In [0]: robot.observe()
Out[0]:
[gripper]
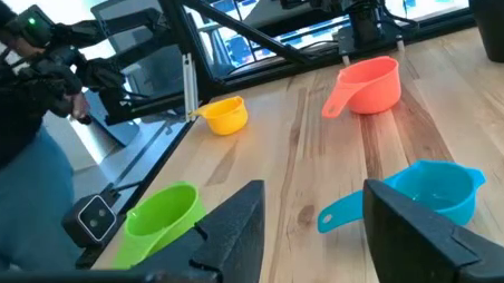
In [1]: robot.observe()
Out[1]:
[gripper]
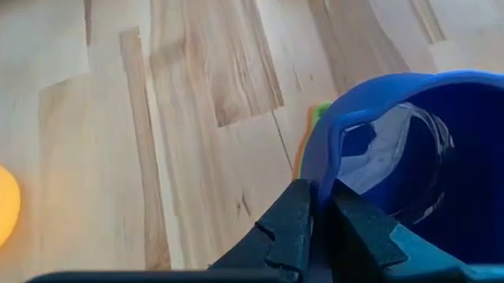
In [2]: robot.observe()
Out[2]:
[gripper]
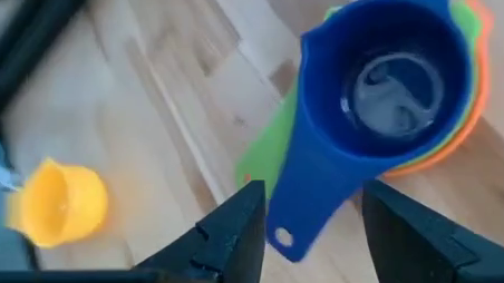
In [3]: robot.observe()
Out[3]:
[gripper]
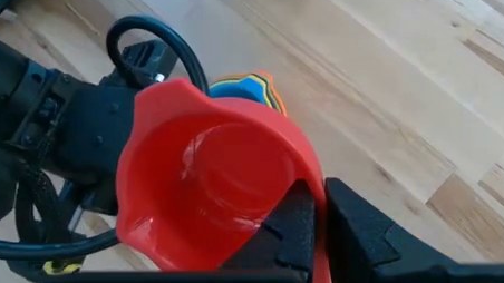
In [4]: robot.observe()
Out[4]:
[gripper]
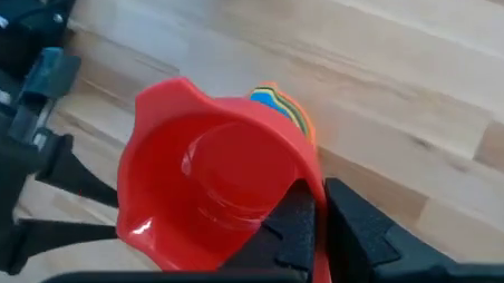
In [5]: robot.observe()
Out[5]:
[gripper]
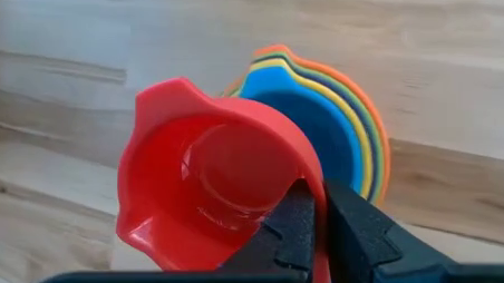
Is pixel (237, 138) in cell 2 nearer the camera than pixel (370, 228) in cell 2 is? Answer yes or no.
No
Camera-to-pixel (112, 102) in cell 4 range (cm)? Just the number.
42.4
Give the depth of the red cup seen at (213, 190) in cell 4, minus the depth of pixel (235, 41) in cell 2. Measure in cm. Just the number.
-14.6
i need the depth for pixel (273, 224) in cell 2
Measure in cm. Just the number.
18.7
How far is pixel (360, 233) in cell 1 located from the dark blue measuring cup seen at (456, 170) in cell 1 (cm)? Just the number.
8.1
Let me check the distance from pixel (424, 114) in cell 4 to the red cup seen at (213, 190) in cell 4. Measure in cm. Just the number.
24.5
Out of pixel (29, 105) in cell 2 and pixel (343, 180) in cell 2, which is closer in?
pixel (343, 180) in cell 2
